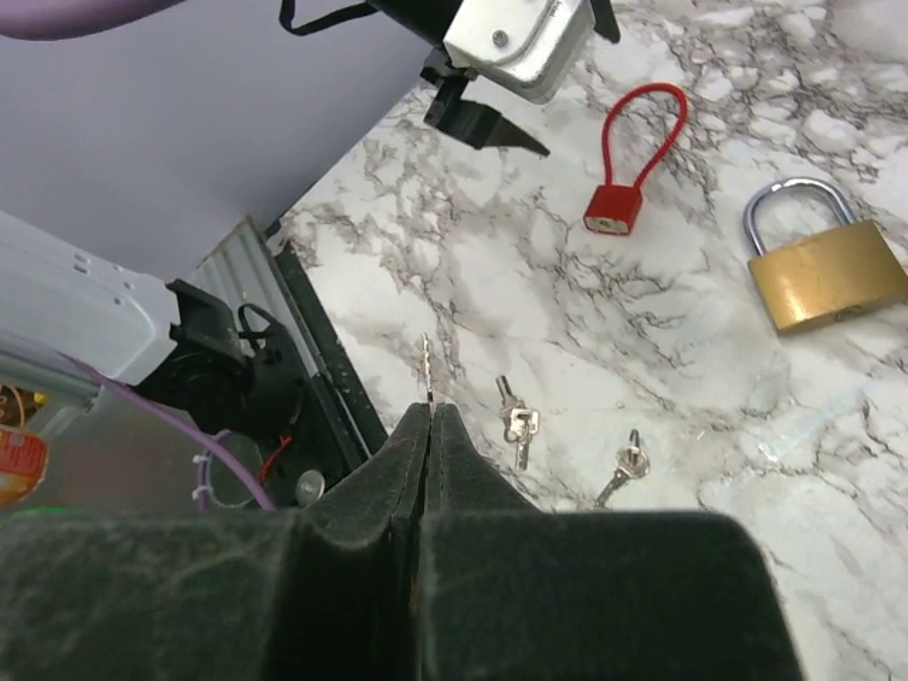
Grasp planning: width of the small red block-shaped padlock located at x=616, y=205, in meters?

0.036 m

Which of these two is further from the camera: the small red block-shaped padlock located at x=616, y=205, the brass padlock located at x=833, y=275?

the small red block-shaped padlock

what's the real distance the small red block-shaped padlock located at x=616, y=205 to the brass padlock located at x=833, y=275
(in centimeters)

14.3 cm

